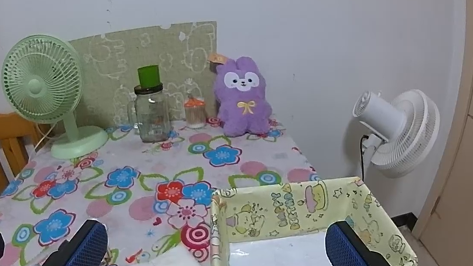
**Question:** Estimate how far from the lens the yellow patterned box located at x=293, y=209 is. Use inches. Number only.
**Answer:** 12.4

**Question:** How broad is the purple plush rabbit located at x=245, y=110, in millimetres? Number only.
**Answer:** 121

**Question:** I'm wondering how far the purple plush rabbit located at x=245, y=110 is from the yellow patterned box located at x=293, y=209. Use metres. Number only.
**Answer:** 0.363

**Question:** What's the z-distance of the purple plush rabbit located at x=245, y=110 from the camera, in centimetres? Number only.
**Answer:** 63.7

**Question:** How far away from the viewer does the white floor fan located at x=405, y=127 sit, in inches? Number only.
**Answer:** 24.3

